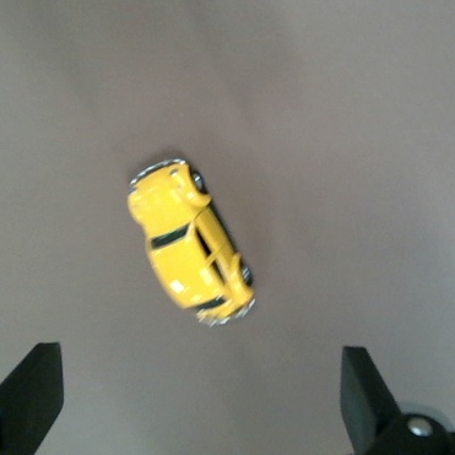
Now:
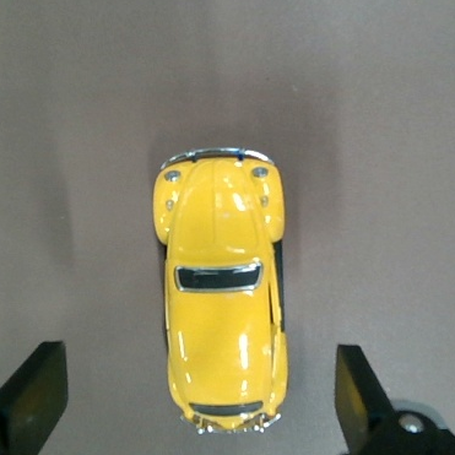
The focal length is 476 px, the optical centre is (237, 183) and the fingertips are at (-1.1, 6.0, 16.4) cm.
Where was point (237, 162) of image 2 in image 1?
[162, 171]
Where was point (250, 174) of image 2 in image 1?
[169, 175]
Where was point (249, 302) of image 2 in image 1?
[186, 245]
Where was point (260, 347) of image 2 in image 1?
[202, 268]
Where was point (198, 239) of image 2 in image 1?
[152, 222]
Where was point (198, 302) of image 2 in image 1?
[162, 252]
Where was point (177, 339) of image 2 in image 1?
[160, 273]
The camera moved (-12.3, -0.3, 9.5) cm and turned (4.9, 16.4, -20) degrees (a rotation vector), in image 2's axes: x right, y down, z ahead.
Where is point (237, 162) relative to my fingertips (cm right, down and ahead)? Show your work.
Same point in image 1: (162, 171)
Lens distortion: small
Corrected for the turn = (162, 171) rotated by (-4.9, -16.4, 20) degrees = (17, 160)
Parallax in x = 17 - 237 = -220 px
Pixels from centre = 17 - 237 = -220 px
Depth = (focal length · move right - pixels from centre · move ahead) / parallax = (476 · (-12.3) - (-220) · 9.5) / (-220) = (-5854.8 - (-2090)) / (-220) = -3764.8 / (-220) = 17.1 cm
Right of the camera = (x - centre x) · depth / focal length = (237 - 237) · 17.1 / 476 = 0.0 cm
Down from the camera = (y - centre y) · depth / focal length = (162 - 183) · 17.1 / 476 = -0.8 cm
From the fingertips = (right, down, depth) - fingertips = (0.0, -0.8, 17.1) - (-1.1, 6.0, 16.4) = (1.1, -6.8, 0.7) cm
Between the fingers? no
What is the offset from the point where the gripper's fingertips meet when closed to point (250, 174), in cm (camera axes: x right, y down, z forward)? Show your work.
Same point in image 1: (169, 175)
Lens distortion: small
Corrected for the turn = (169, 175) rotated by (-4.9, -16.4, 20) degrees = (23, 166)
Parallax in x = 23 - 250 = -227 px
Pixels from centre = 23 - 237 = -214 px
Depth = (focal length · move right - pixels from centre · move ahead) / parallax = (476 · (-12.3) - (-214) · 9.5) / (-227) = (-5854.8 - (-2033)) / (-227) = -3821.8 / (-227) = 16.8 cm
Right of the camera = (x - centre x) · depth / focal length = (250 - 237) · 16.8 / 476 = 0.5 cm
Down from the camera = (y - centre y) · depth / focal length = (174 - 183) · 16.8 / 476 = -0.3 cm
From the fingertips = (right, down, depth) - fingertips = (0.5, -0.3, 16.8) - (-1.1, 6.0, 16.4) = (1.6, -6.3, 0.4) cm
Between the fingers? no
